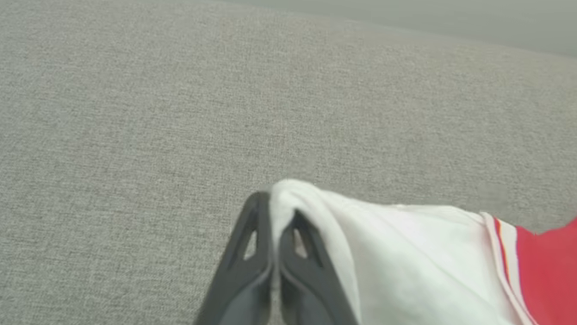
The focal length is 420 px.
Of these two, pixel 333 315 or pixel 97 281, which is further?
pixel 97 281

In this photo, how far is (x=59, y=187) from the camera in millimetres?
207

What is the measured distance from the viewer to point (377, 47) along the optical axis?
1.251 ft

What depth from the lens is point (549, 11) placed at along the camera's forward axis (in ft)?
2.094

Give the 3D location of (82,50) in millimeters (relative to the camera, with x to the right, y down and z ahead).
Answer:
(-151, -83, 300)

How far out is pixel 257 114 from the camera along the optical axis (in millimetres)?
273

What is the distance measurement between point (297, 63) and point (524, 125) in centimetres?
17.3

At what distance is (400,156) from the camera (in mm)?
265

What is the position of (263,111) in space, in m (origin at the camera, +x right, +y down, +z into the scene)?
(-0.017, -0.033, 0.276)

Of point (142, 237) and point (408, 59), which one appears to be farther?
point (408, 59)

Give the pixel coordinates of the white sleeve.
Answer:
(424, 313)

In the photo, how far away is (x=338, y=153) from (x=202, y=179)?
8.4cm

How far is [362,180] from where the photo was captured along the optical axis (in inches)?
9.66

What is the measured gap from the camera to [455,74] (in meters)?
0.362

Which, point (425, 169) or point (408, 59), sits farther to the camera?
point (408, 59)

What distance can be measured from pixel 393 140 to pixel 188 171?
0.436 ft

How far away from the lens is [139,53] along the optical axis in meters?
0.307

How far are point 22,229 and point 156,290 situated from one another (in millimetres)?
72
